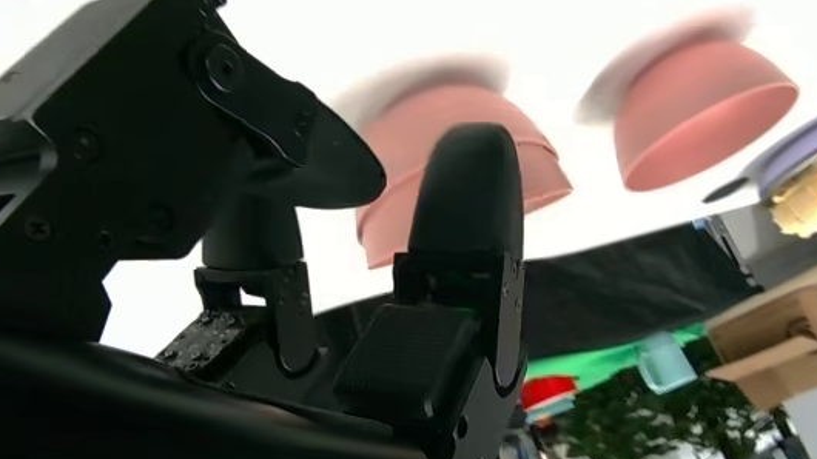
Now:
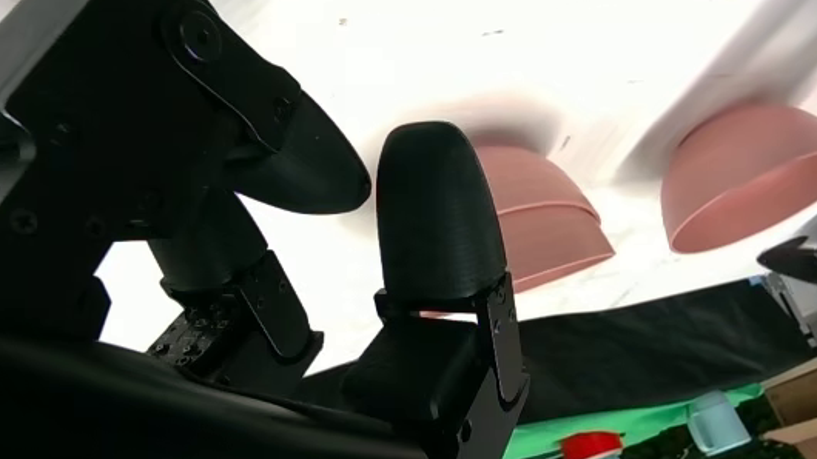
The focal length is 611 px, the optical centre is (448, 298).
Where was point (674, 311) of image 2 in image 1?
[622, 256]
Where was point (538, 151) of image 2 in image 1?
[494, 89]
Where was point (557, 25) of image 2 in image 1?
out of view
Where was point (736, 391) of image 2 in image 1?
[681, 331]
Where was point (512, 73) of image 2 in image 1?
[469, 8]
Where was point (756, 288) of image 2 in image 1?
[699, 232]
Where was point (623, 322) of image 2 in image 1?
[574, 269]
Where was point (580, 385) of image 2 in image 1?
[535, 331]
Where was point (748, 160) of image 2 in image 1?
[697, 96]
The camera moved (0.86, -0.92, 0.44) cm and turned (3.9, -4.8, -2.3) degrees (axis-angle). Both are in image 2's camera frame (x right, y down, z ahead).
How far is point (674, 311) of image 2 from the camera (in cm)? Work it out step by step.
Same point in image 1: (622, 256)
Lens distortion: small
Corrected for the turn = (622, 256) rotated by (-3.9, 4.8, 2.3) degrees = (679, 305)
Shift in y = 305 − 311 = -6 px, too small to triangulate
Estimated depth ≈ 99.1 cm
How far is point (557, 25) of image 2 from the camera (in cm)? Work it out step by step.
Same point in image 1: out of view, so can't triangulate
Estimated depth ≈ 27.1 cm
